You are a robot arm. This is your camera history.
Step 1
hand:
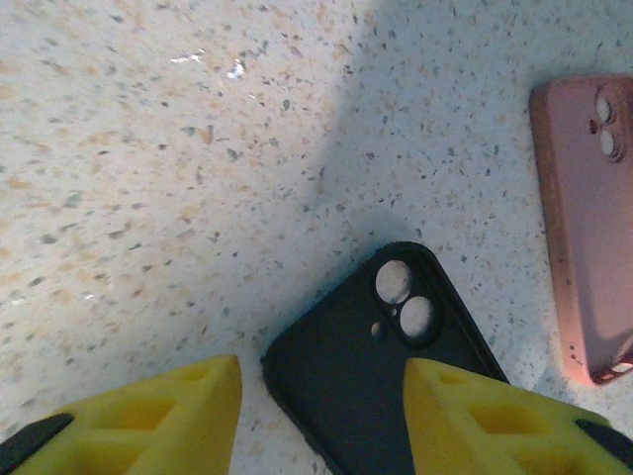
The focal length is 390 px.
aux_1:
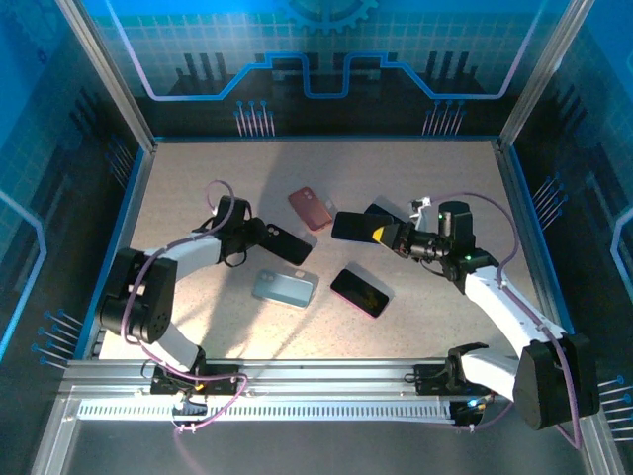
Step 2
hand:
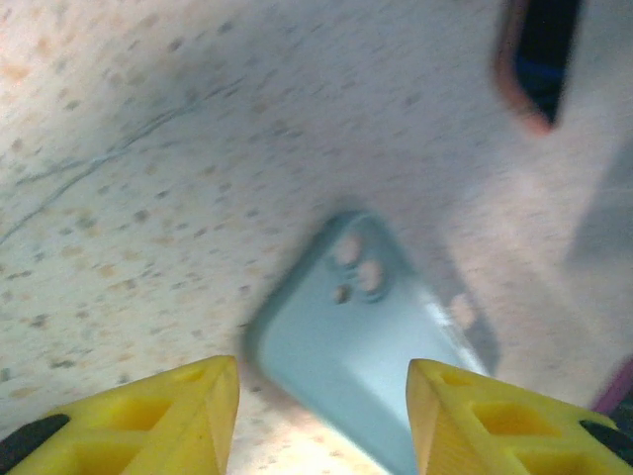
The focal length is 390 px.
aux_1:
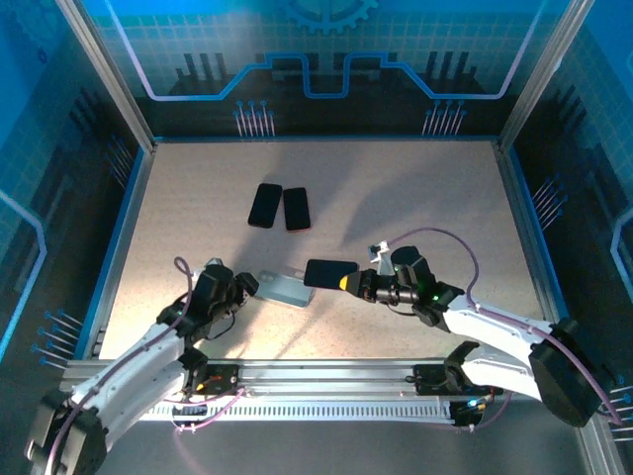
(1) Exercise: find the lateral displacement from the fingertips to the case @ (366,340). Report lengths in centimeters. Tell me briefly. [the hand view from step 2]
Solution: 1.9 cm to the right or so.
